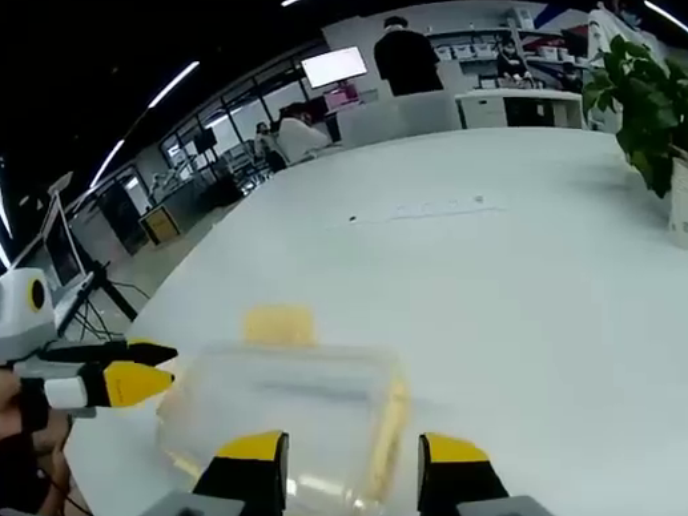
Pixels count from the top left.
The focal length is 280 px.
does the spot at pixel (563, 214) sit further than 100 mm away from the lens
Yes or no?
yes

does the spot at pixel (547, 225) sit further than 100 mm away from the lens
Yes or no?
yes

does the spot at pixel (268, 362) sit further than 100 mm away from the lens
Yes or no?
yes

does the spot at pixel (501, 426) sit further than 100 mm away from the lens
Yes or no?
yes

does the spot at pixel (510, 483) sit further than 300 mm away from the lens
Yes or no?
no

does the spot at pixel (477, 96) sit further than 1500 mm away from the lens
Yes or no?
yes

